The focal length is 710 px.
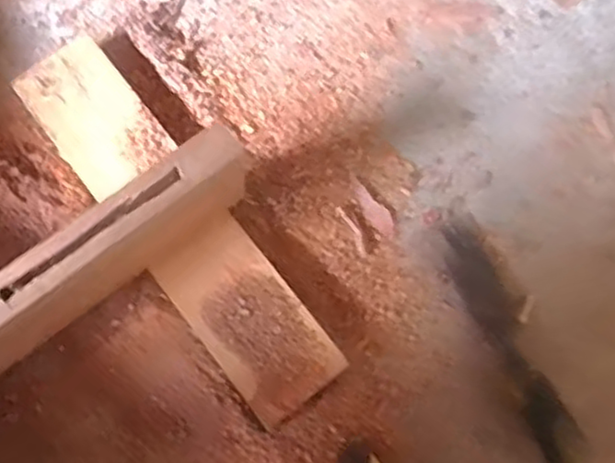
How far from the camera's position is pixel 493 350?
597mm

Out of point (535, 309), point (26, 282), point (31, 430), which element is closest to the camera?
point (26, 282)

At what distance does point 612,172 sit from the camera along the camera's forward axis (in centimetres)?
65.1

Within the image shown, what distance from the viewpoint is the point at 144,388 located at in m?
0.575

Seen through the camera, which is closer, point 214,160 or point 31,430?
point 214,160

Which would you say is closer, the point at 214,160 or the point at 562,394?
the point at 214,160

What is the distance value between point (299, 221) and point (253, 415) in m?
0.164

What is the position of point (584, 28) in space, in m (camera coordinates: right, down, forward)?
(0.255, -0.188, 0.676)

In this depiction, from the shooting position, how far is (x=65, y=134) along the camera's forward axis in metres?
0.598

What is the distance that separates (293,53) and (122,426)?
359 millimetres

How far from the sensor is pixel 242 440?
1.856 feet

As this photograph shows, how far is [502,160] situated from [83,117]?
0.370 meters

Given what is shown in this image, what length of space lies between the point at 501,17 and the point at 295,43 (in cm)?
19.3

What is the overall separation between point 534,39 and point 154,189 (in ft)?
1.297

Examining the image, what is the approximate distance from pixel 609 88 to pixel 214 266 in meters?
0.393

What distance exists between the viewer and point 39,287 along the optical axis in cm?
45.9

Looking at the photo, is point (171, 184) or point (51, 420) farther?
point (51, 420)

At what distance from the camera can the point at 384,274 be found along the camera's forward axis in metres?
0.610

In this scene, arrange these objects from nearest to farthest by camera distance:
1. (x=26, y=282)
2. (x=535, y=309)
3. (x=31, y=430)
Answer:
(x=26, y=282)
(x=31, y=430)
(x=535, y=309)

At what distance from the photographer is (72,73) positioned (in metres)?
0.614

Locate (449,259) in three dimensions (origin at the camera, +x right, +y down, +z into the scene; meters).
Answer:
(0.121, 0.024, 0.620)

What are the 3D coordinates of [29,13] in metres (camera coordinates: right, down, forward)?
(-0.263, -0.206, 0.651)

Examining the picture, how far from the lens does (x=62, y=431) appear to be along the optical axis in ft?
1.835
